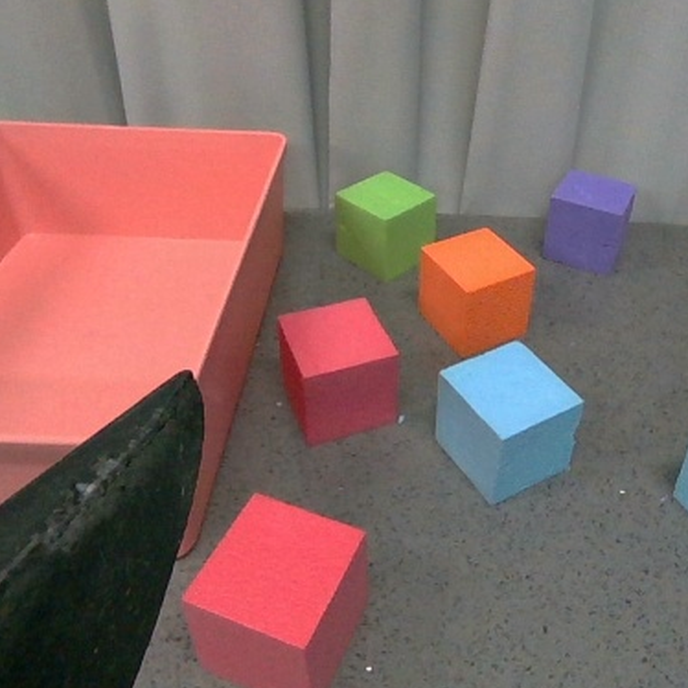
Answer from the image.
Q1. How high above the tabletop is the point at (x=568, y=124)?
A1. 0.10m

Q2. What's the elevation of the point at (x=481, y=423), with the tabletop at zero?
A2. 0.05m

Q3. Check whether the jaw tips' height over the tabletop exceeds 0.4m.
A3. no

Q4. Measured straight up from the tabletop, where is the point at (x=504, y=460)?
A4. 0.04m

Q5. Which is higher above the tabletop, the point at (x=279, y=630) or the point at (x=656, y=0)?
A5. the point at (x=656, y=0)

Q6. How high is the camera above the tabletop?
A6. 0.35m

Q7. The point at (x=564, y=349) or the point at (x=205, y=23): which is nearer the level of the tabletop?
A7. the point at (x=564, y=349)

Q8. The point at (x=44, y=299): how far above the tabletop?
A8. 0.00m

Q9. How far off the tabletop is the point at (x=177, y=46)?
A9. 0.15m

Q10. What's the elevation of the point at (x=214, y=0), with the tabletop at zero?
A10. 0.19m

